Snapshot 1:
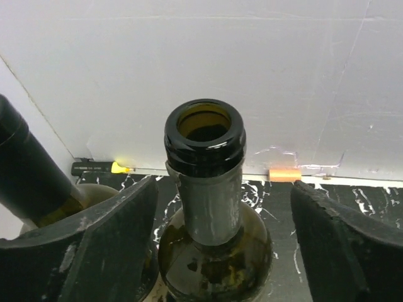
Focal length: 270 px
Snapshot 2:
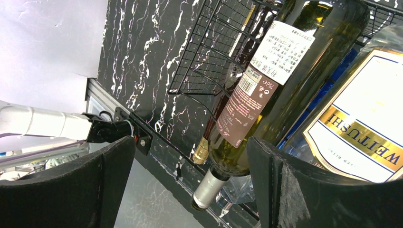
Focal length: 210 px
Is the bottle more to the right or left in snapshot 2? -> right
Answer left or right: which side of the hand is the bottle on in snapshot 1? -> left
